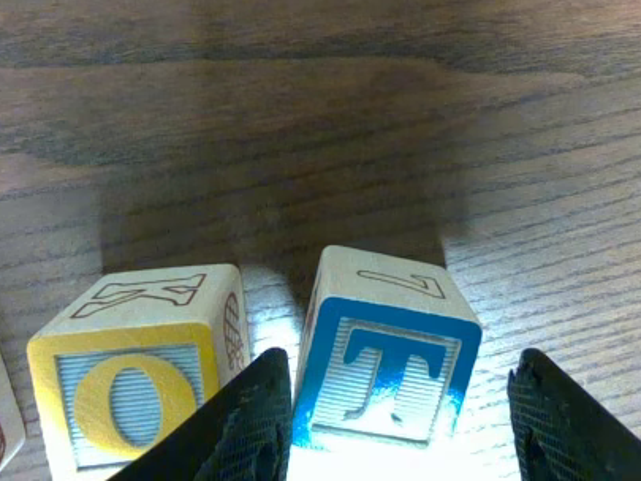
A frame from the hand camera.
Prompt: Are my finger tips less than 90 millimeters off from the yellow-faced wooden cube near (x=135, y=355)? Yes or no?
Response: Yes.

